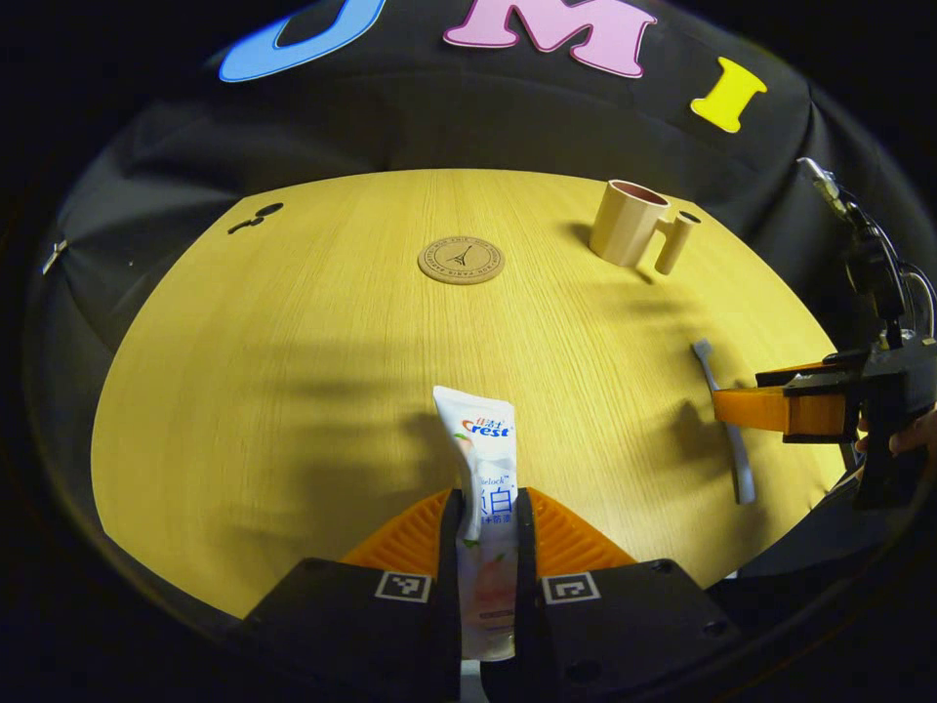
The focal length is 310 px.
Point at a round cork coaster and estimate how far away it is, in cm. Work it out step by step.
Location: (460, 260)
Edges: (418, 260), (504, 260)
Apparent size = 504 - 418 = 86 px
Actual size ≈ 9.0 cm
Depth = focal length × actual size / apparent size = 310 × 9.0 / 86 = 32.4 cm
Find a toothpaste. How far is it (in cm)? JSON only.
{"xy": [477, 418], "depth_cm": 13.8}
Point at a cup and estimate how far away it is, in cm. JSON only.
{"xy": [633, 206], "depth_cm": 27.0}
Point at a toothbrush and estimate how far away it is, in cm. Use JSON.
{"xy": [703, 348], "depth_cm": 26.8}
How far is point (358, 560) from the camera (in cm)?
7.1
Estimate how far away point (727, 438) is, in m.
0.212
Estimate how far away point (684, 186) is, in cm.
55.0
